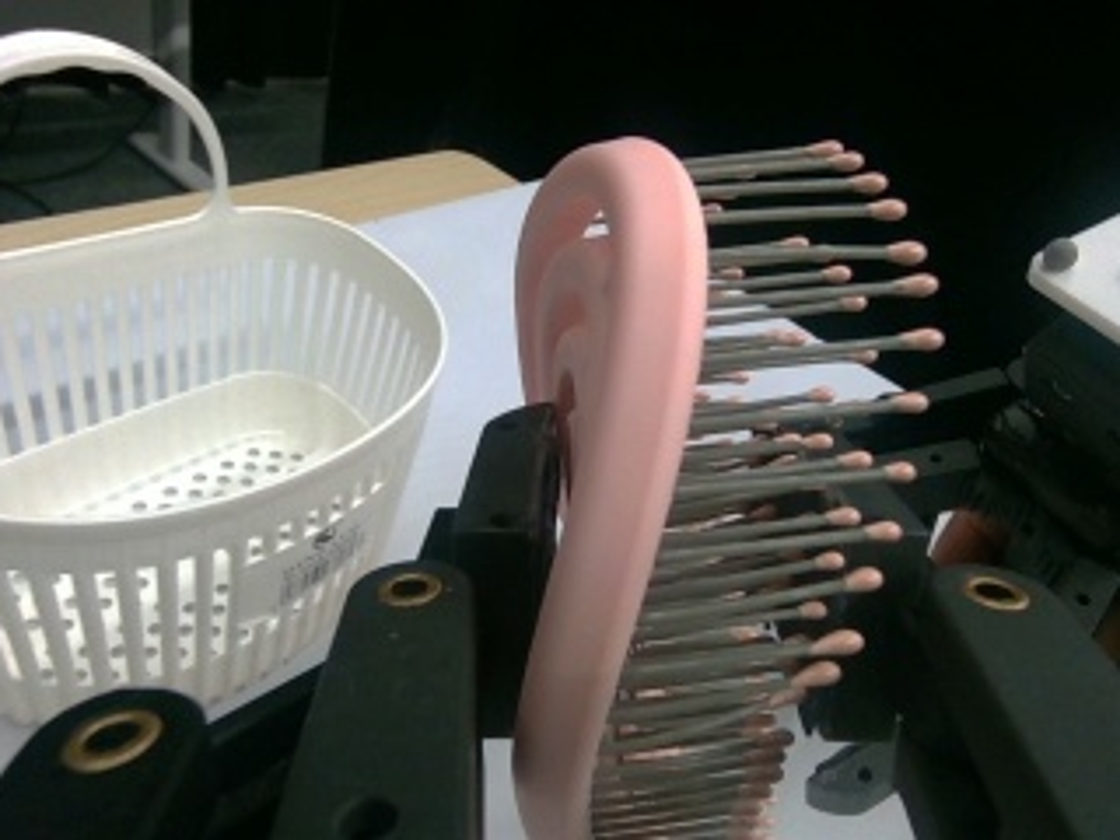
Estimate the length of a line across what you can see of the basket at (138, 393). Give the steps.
Real size ≈ 17.9 cm
Edge pixels: (23, 718), (208, 116)
Size in pixels = √((208 − 23)² + (718 − 116)²) = 630 px
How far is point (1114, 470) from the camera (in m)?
0.173
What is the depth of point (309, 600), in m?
0.229
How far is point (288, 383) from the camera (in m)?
0.307
